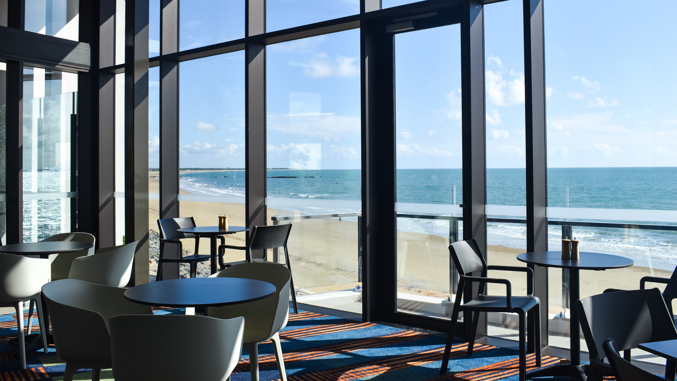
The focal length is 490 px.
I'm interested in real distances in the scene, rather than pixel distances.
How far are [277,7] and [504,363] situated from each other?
4.28 m

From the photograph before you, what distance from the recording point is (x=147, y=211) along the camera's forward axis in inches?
228

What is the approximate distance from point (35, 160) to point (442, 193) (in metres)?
5.24

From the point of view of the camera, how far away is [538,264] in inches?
120

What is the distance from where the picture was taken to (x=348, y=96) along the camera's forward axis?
212 inches

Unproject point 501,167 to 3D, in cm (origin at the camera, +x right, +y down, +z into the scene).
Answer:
(143, -20, 435)

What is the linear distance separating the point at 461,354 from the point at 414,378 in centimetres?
66

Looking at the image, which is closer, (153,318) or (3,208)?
(153,318)

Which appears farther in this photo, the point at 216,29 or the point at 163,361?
the point at 216,29

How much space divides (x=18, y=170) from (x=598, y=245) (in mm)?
6643

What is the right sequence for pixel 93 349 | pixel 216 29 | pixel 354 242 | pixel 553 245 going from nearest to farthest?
pixel 93 349
pixel 553 245
pixel 354 242
pixel 216 29

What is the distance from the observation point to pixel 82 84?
6.94 meters

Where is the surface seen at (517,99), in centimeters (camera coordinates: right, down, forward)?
(152, -77, 418)

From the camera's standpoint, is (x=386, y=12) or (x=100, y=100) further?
(x=100, y=100)

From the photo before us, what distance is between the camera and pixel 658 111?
11.9 meters

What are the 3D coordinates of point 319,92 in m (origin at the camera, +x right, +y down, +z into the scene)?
(-0.21, -1.10, 5.55)

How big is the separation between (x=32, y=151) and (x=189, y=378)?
5726mm

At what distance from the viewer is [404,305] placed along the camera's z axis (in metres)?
4.69

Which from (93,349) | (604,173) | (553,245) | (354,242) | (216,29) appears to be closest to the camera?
(93,349)

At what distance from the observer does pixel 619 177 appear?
44.0 feet

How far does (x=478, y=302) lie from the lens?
3340mm

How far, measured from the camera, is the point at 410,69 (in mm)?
4684

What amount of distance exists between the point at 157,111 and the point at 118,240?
1989 millimetres
